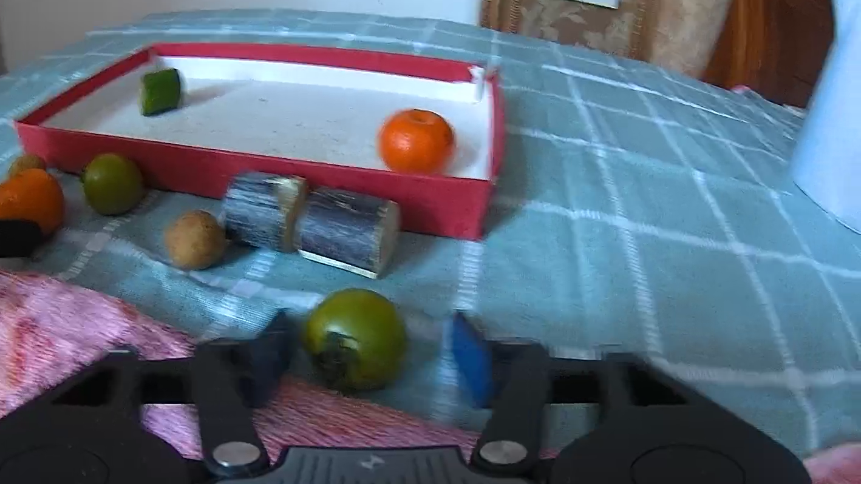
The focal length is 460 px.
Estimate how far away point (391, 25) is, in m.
0.595
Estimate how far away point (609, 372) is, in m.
0.076
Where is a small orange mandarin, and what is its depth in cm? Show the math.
Pixel: (417, 142)
Edge pixels: (378, 138), (454, 143)
Size in the image = √((454 − 378)² + (143 − 138)²) = 76 px
Physical size ≈ 4.2 cm
Depth = focal length × physical size / size in the image = 460 × 4.2 / 76 = 25.4 cm
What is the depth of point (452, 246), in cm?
21.1
